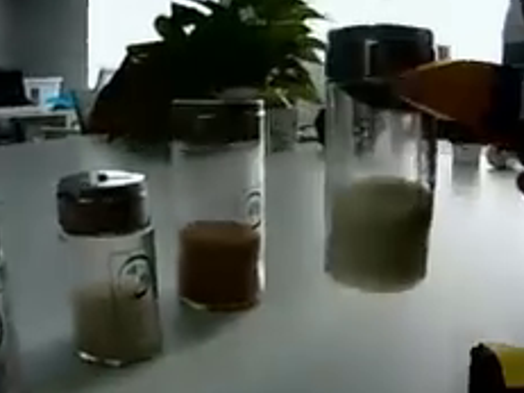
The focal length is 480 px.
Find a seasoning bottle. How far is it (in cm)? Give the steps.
Pixel: (103, 216)
Edge pixels: (72, 272), (153, 261)
Size in the image = √((153 - 72)² + (272 - 261)²) = 82 px
Real size ≈ 3.7 cm
Distance = focal length × real size / size in the image = 480 × 3.7 / 82 = 21.7 cm
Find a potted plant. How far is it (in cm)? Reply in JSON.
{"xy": [250, 44], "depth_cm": 94.7}
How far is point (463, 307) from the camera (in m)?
0.25
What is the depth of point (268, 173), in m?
0.73
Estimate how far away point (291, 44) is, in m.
0.95
